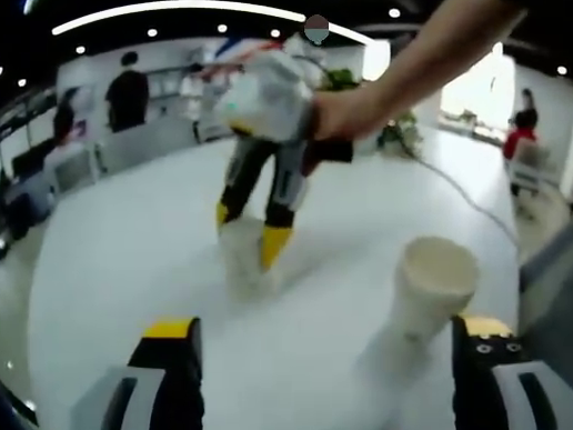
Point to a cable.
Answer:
[464, 195]

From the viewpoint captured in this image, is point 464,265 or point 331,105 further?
point 331,105

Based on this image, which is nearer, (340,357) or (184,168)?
(340,357)

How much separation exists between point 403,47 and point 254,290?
2.425 metres

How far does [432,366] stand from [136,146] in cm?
116.9

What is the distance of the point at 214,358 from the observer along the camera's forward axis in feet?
0.670

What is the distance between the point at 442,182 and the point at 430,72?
0.502m

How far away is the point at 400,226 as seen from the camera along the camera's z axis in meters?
0.393

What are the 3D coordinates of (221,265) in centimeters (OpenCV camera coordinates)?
(-9.7, 7.2, 33.3)

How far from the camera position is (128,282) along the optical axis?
298 millimetres

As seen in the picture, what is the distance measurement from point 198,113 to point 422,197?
9.651 ft

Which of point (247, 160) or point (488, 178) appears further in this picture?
point (488, 178)

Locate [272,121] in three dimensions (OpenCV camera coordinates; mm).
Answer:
(-13, -78, 189)

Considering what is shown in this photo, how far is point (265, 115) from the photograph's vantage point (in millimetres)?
181

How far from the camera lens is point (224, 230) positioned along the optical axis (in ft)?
0.861

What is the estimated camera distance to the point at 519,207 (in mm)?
1894

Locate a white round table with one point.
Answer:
(130, 268)

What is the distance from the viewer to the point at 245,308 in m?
0.264

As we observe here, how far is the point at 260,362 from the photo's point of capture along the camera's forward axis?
0.658 feet
